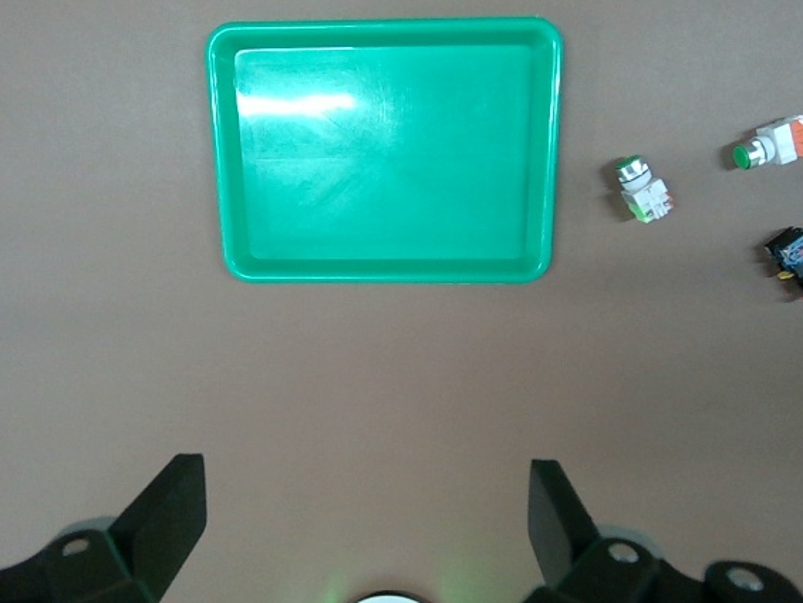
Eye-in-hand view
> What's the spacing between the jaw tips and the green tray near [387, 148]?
44.3 cm.
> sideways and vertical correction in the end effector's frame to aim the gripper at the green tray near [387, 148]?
0.6 cm to the left, 16.4 cm up.
